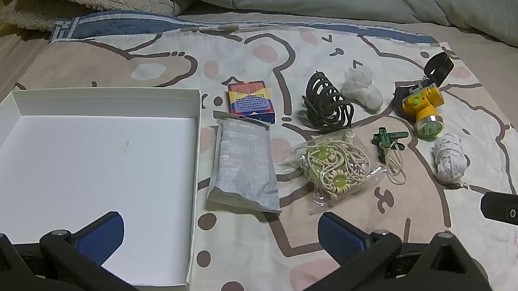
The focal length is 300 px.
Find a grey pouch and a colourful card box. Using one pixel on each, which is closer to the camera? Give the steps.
Grey pouch: pixel (243, 162), depth ≈ 33.5 cm
Colourful card box: pixel (250, 101), depth ≈ 42.8 cm
Compare the depths: 33.5 < 42.8
Closer to the camera: grey pouch
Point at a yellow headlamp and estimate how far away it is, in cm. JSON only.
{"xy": [423, 105], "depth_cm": 37.6}
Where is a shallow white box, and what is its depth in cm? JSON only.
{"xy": [25, 103], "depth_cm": 39.9}
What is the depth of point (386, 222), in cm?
28.9
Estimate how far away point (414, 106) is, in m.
0.386
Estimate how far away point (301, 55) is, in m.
0.510
